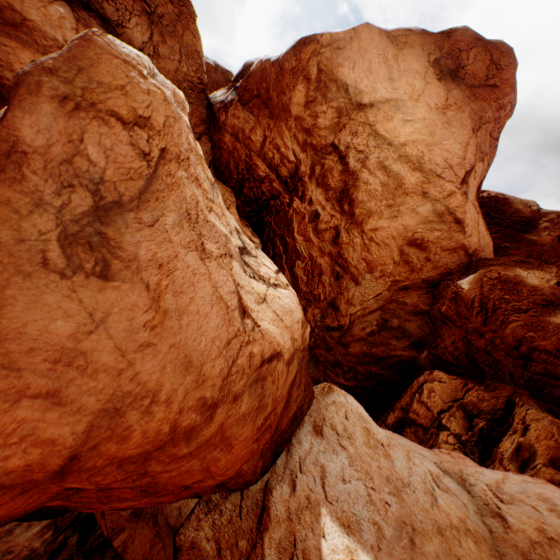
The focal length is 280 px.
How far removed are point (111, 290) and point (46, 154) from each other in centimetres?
201

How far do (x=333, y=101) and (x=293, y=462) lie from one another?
1641 centimetres

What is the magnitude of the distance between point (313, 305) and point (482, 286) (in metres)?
9.15

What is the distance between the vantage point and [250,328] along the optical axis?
6137 millimetres

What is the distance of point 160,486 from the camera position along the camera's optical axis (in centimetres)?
489

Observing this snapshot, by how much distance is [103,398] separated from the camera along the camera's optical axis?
12.1ft

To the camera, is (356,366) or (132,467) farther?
(356,366)

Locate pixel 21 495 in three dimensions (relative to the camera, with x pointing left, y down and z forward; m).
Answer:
(3.39, 2.82, 3.67)

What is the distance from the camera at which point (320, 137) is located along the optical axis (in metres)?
15.9

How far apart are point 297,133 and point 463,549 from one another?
58.7ft

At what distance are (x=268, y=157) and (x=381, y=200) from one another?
26.7 feet

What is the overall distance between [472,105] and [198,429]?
22.1m

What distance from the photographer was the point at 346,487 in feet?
21.2

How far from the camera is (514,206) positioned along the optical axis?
91.7 ft

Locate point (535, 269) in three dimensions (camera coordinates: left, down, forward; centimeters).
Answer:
(-1225, -52, 1341)

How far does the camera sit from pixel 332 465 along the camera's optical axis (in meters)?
6.93

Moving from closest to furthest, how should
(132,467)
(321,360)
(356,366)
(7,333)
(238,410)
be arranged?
(7,333) < (132,467) < (238,410) < (356,366) < (321,360)

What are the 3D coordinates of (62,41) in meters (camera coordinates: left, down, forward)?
(8.85, -9.71, 11.40)

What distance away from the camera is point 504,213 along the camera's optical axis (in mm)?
28094

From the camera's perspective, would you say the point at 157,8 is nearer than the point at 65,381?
No

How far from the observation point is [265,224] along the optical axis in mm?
20844

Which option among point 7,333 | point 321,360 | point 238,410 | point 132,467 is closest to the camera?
point 7,333

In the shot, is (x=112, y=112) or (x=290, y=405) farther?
(x=290, y=405)
